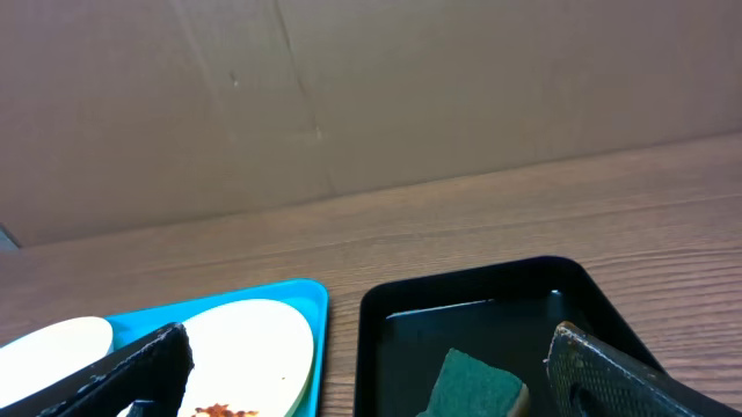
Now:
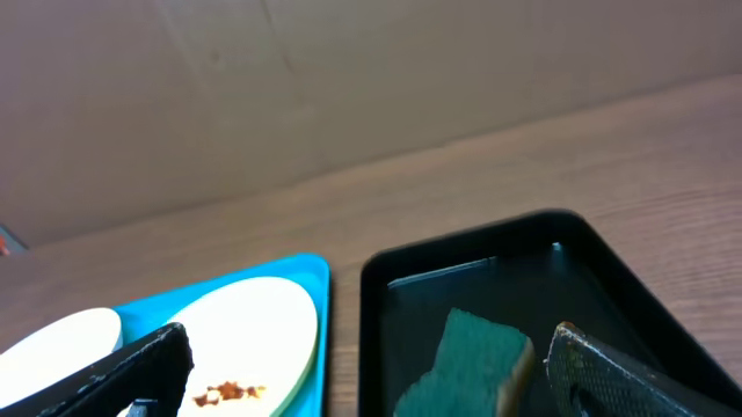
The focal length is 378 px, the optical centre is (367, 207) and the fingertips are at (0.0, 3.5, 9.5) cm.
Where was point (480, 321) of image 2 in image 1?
[477, 363]
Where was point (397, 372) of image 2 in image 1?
[389, 408]
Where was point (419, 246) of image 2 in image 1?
[420, 281]
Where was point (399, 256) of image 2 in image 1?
[400, 290]
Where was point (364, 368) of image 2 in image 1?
[360, 402]
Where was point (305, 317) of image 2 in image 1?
[301, 344]
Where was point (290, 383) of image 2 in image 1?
[283, 410]
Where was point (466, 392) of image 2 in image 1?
out of view
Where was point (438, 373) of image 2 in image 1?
[433, 413]
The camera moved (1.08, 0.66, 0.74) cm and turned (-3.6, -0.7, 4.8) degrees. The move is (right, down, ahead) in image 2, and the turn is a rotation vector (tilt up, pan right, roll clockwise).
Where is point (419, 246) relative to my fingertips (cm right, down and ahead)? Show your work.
Match in image 1: (420, 281)
Lens distortion: small, but the shift is too small to rely on once the turn is undone
Depth by eye ≈ 33.4 cm
Right of the camera = (x - centre x) · depth / focal length = (419 - 367) · 33.4 / 378 = 4.6 cm
Down from the camera = (y - centre y) · depth / focal length = (246 - 207) · 33.4 / 378 = 3.4 cm
Offset = (right, down, depth) - fingertips = (4.6, 3.4, 33.4) - (0.0, 3.5, 9.5) = (4.6, -0.1, 23.9) cm
Is that point where the fingertips would close? no
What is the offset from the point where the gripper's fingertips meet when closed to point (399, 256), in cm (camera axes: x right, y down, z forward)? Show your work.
Match in image 1: (400, 290)
Lens distortion: small
Without the rotation = (400, 290) rotated by (3.6, 0.7, -4.8) degrees = (410, 262)
Shift in x = 410 - 399 = 11 px
Pixels from centre = 410 - 367 = 43 px
Depth = (focal length · move right - pixels from centre · move ahead) / shift = (378 · 1.08 - 43 · 0.74) / 11 = (408.24 - 31.82) / 11 = 376.42 / 11 = 34.2 cm
Right of the camera = (x - centre x) · depth / focal length = (399 - 367) · 34.2 / 378 = 2.9 cm
Down from the camera = (y - centre y) · depth / focal length = (256 - 207) · 34.2 / 378 = 4.4 cm
Offset = (right, down, depth) - fingertips = (2.9, 4.4, 34.2) - (0.0, 3.5, 9.5) = (2.9, 0.9, 24.7) cm
Is that point where the fingertips would close? no
